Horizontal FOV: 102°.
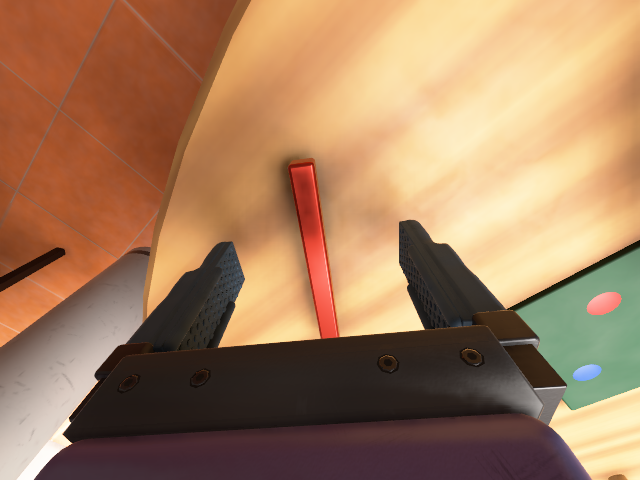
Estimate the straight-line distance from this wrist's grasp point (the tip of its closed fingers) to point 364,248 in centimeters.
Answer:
4.1

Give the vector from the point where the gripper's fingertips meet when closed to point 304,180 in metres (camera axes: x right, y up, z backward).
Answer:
(-0.006, 0.038, 0.018)

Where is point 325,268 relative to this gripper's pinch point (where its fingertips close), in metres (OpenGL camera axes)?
(0.005, -0.011, -0.008)

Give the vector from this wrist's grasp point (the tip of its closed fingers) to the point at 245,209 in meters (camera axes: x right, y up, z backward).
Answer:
(-0.046, 0.027, -0.013)

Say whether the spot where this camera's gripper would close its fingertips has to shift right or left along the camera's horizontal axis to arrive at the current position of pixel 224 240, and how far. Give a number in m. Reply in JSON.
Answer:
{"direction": "left", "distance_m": 0.064}

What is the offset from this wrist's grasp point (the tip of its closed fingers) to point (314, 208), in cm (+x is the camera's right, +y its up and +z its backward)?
(-0.1, 2.4, 1.1)

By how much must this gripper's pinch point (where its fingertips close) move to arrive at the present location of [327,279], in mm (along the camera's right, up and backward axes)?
(6, -18, -12)

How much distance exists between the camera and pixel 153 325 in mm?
93

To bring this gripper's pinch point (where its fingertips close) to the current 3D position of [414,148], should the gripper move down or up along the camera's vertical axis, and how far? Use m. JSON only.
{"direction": "up", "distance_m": 0.059}

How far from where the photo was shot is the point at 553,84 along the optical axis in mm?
131

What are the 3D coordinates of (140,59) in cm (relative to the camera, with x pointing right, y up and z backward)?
(-52.5, 52.8, -75.8)

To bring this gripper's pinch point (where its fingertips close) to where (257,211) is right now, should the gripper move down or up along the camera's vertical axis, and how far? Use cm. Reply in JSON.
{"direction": "up", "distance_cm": 2.5}

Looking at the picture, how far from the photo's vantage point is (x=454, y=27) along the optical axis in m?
0.121

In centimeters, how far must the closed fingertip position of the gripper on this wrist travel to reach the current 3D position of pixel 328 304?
4.3

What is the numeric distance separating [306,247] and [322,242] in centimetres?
1.0

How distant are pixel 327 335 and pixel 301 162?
0.123 meters

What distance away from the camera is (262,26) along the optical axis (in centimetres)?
12.3

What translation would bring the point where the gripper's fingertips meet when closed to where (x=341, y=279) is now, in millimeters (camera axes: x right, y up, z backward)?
(17, -22, -37)

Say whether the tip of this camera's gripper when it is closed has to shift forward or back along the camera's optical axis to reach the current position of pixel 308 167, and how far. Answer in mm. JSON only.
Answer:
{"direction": "back", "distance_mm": 21}
